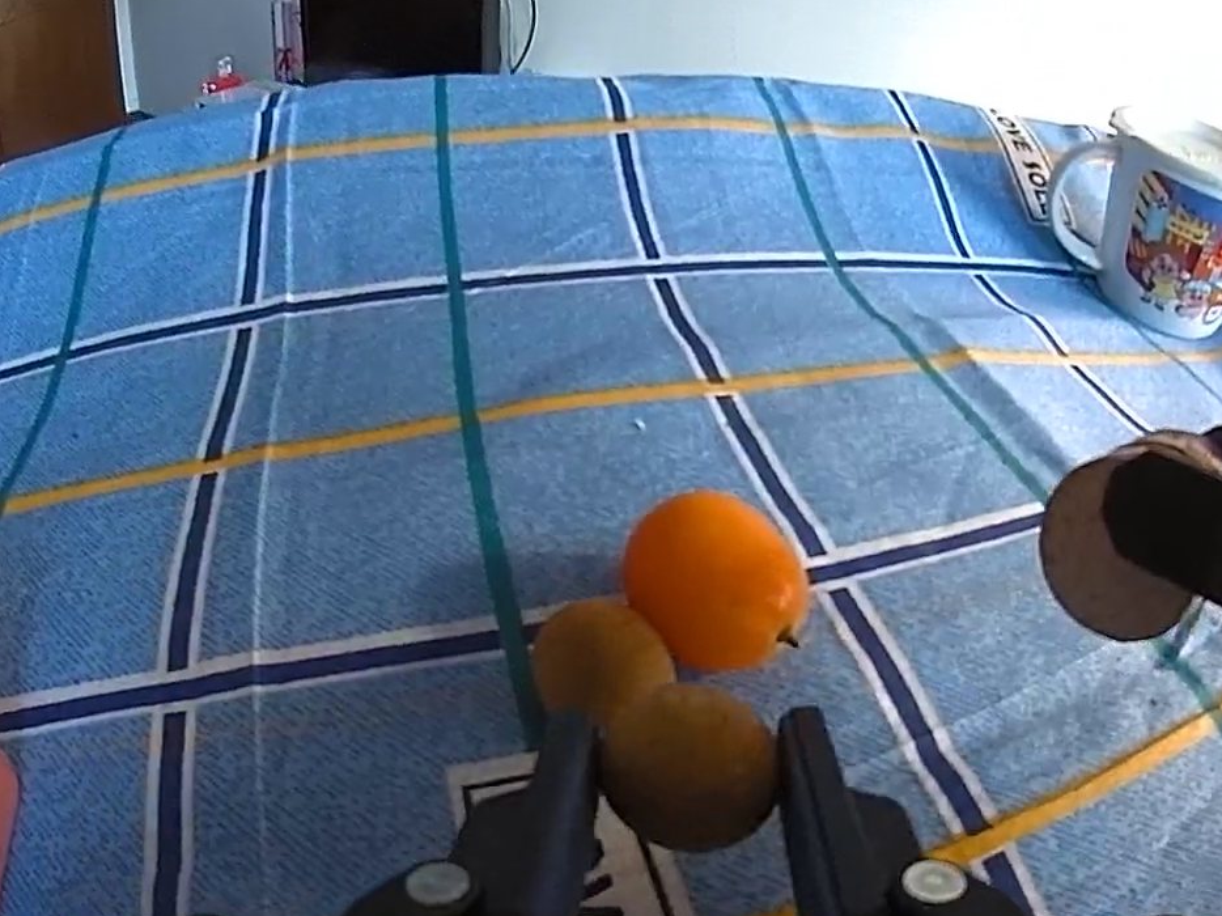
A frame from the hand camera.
<question>Quick check: width of the small orange fruit at pixel [712, 576], in centimetres? Return JSON.</question>
<answer>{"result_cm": 3.7}</answer>
<question>What is the Euclidean distance between the small orange fruit at pixel [712, 576] and the cartoon-printed mug at pixel [1192, 204], in centimetres? Return JSON.</question>
<answer>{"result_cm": 30.7}</answer>
<question>Which is closer to where the photo was taken from, the small dull-yellow fruit at pixel [683, 754] or the cartoon-printed mug at pixel [1192, 204]? Return JSON.</question>
<answer>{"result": "small dull-yellow fruit"}</answer>
